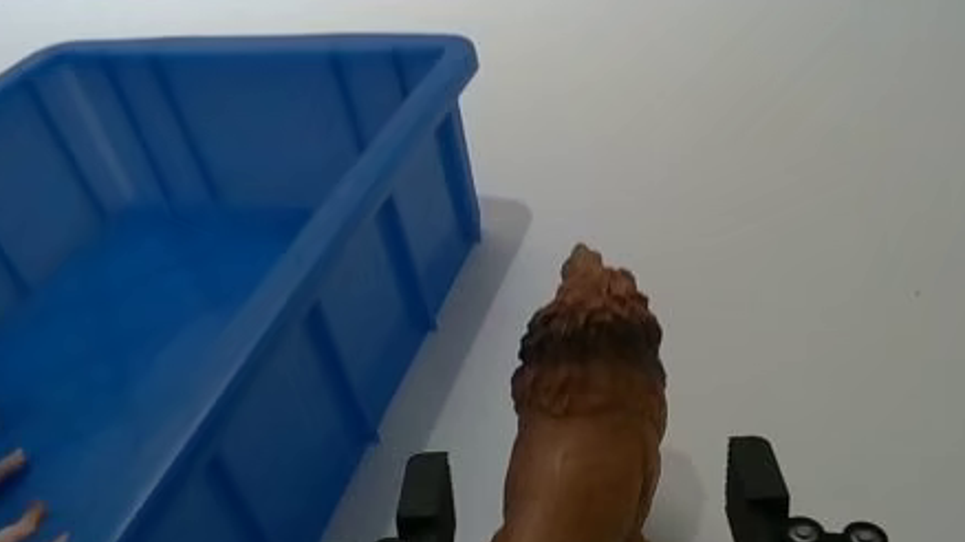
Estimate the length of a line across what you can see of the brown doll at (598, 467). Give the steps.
Actual size ~ 3.2 cm
Endpoints: (513, 450), (660, 480)
Apparent size = sqrt((660 - 513)**2 + (480 - 450)**2) = 150 px
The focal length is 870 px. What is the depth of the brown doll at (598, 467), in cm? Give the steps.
Distance = focal length * actual size / apparent size = 870 * 3.2 / 150 = 18.6 cm
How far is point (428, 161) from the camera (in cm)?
26.9
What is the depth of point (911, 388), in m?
0.24
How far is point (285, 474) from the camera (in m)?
0.20
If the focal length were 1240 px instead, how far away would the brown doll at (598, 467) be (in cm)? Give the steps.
Distance = focal length * actual size / apparent size = 1240 * 3.2 / 150 = 26.5 cm
